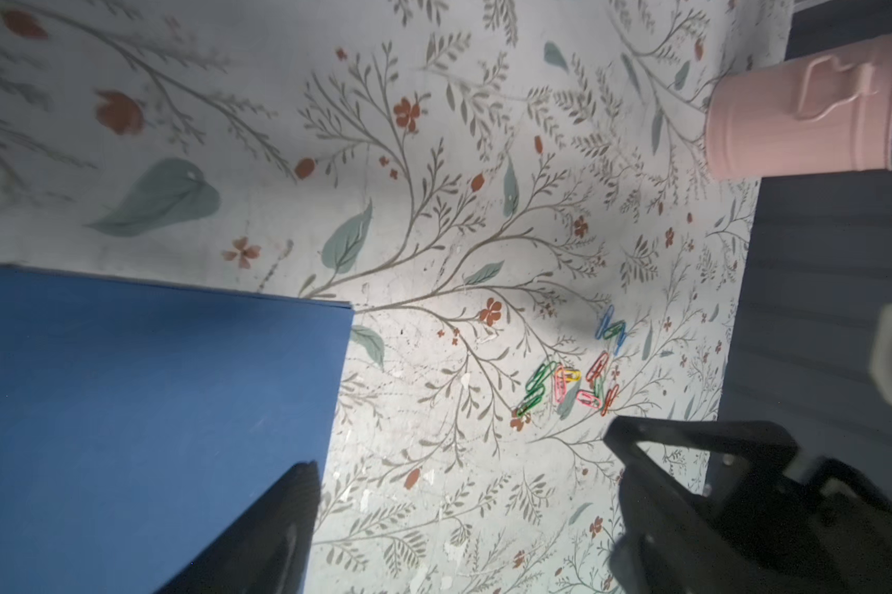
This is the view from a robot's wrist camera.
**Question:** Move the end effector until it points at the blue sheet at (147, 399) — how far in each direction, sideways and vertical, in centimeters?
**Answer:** left by 10.8 centimeters, up by 0.0 centimeters

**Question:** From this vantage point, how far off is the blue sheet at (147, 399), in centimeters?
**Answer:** roughly 11.9 centimeters

